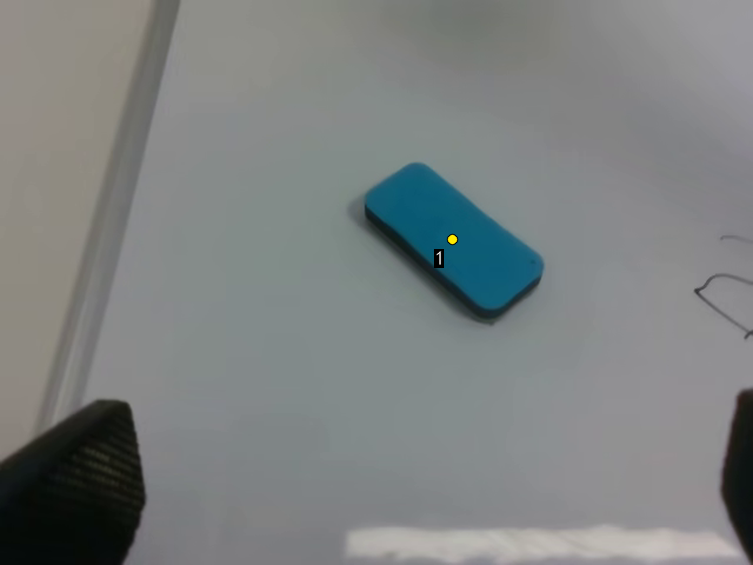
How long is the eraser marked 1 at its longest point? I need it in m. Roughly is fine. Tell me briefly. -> 0.10 m end to end.
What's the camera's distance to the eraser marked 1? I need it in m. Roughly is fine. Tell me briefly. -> Roughly 0.39 m.
